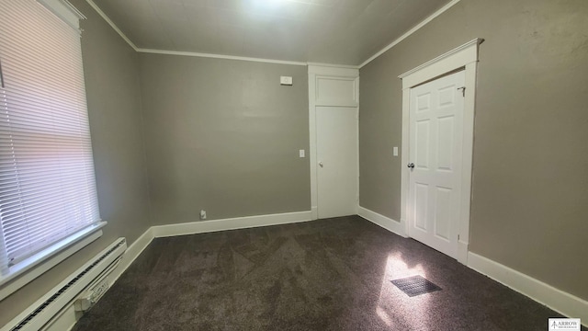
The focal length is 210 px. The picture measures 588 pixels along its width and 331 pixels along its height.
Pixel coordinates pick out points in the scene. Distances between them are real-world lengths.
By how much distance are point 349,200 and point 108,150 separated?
11.3ft

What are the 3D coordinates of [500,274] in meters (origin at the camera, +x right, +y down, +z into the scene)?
(1.80, 0.95, 1.80)

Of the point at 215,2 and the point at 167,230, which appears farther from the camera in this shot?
the point at 167,230

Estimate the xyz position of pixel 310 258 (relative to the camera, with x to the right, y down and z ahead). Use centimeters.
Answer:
(18, 105, 232)

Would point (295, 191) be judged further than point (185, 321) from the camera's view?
Yes

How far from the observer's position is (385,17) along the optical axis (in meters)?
2.27

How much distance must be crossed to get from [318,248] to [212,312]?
1.35 m

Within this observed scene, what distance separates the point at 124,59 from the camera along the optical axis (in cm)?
249

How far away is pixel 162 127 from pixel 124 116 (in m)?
0.56

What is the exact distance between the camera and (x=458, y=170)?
2.11 meters

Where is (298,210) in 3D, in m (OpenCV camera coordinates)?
(0.07, 0.77, 3.55)

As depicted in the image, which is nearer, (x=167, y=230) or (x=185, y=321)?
(x=185, y=321)

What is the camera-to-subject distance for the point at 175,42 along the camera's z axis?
2709mm

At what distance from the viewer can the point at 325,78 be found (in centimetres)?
353

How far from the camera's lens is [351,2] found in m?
2.01

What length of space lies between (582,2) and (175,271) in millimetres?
3824

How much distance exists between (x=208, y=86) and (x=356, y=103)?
8.09 ft

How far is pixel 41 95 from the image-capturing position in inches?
53.7

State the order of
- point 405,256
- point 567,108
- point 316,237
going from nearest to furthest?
point 567,108 → point 405,256 → point 316,237

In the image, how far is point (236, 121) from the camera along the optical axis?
10.6 feet

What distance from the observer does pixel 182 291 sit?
182cm

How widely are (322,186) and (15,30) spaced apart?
3425 mm

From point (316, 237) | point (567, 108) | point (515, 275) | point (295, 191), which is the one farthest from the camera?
point (295, 191)
